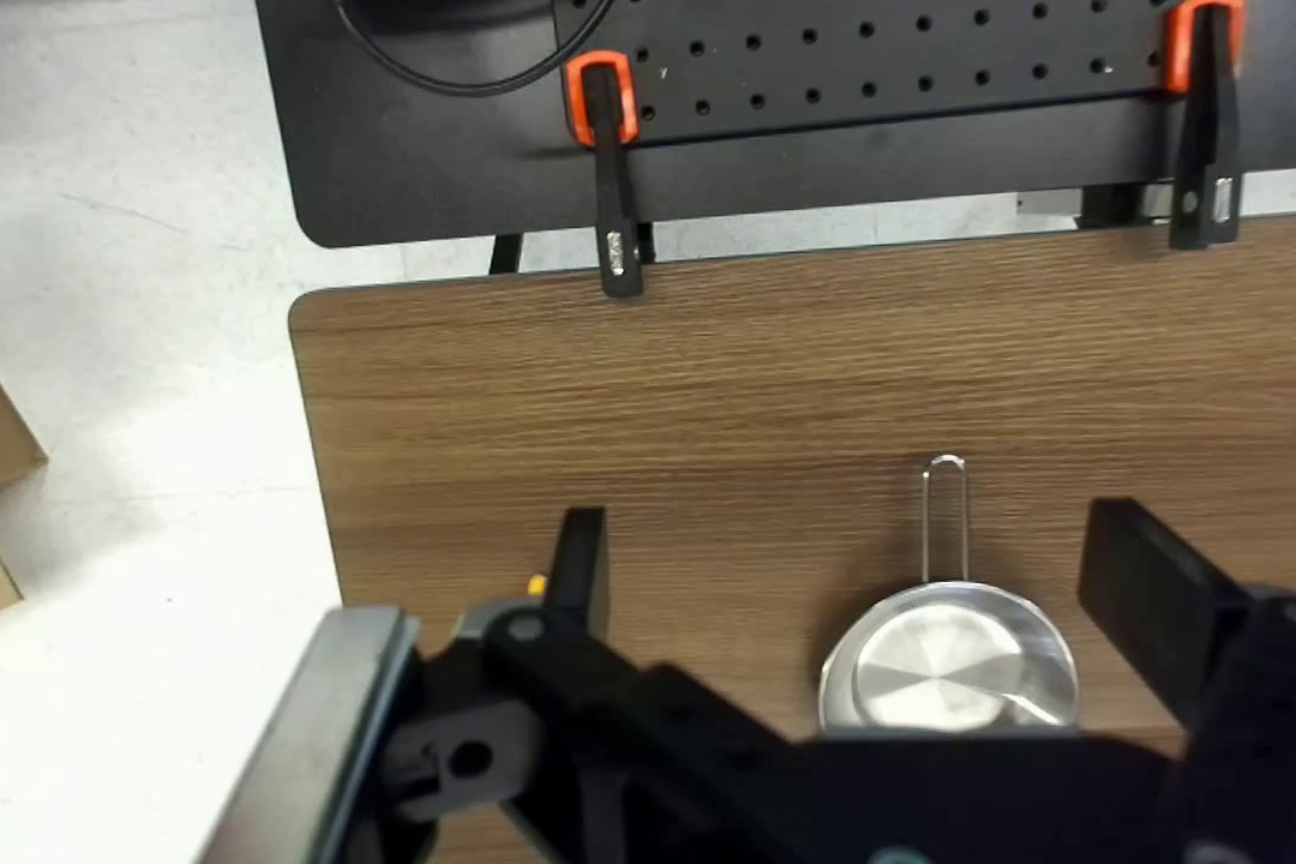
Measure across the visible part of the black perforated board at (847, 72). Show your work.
Actual size ≈ 23.4 cm
Edges: (633, 72), (1161, 72)
Size in pixels = 1161 - 633 = 528 px
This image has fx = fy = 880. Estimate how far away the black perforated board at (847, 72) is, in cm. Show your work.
Distance = focal length * actual size / size in pixels = 880 * 23.4 / 528 = 39.0 cm
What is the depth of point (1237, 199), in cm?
37.0
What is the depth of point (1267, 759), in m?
0.09
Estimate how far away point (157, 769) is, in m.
1.38
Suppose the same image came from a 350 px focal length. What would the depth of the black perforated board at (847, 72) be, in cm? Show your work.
Distance = focal length * actual size / size in pixels = 350 * 23.4 / 528 = 15.5 cm
